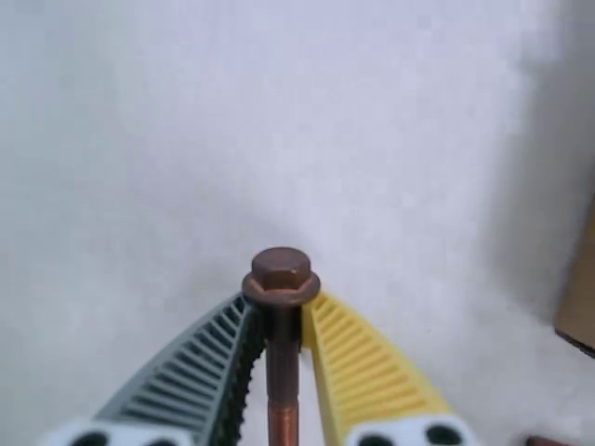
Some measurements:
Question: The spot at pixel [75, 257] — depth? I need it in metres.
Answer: 0.156 m

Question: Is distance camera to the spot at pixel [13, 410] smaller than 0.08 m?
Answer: no

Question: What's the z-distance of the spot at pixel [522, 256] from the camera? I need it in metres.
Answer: 0.152 m

